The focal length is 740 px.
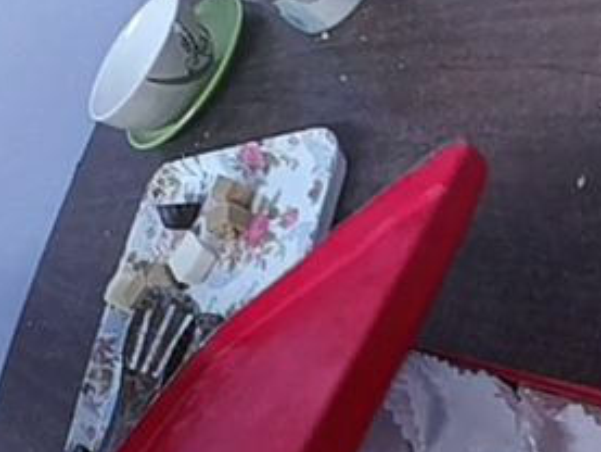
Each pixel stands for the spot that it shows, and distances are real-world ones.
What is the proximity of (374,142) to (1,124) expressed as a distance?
19.77 inches

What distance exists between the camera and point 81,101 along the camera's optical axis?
0.81 metres

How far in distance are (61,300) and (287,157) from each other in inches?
12.00

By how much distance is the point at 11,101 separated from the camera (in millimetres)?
755

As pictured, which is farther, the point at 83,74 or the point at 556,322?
the point at 83,74

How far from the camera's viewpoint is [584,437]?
217 mm

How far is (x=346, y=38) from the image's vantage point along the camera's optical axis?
47.5cm

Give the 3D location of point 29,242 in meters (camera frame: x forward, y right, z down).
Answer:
(0.762, -0.293, 0.013)

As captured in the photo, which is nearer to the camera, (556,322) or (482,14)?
(556,322)

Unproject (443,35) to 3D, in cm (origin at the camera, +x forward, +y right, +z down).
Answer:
(40.1, 7.8, -10.8)

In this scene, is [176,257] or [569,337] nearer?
[569,337]

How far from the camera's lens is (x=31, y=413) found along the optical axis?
61.0 cm

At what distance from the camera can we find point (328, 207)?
39.8 centimetres

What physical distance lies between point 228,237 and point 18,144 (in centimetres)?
40.9

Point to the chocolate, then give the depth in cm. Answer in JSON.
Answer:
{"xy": [228, 209], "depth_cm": 44.7}

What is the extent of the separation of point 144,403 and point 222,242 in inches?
4.53

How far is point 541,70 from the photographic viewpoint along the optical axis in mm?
336

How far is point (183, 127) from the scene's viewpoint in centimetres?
56.3
